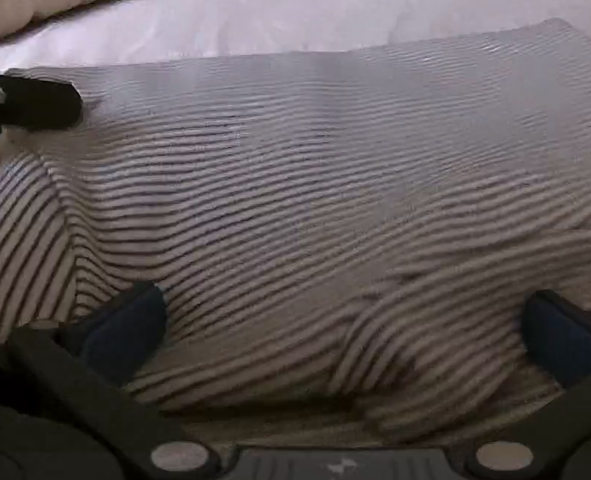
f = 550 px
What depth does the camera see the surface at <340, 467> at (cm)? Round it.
Around 6 centimeters
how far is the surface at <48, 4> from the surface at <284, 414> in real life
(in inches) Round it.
Around 16 inches
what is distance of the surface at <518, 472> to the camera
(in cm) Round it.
Around 6 centimeters
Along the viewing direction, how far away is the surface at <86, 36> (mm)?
Around 376 millimeters
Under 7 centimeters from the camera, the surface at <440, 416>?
No
